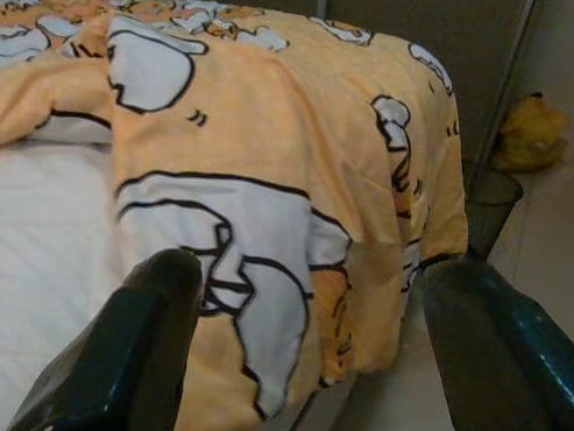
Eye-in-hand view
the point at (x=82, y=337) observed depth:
2.7 inches
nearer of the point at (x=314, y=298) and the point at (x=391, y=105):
The point at (x=314, y=298)
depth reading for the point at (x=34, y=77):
18.3 inches
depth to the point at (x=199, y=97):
18.8 inches
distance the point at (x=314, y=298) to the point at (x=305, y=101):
8.2 inches
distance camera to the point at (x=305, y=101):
20.4 inches
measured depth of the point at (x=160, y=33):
20.4 inches
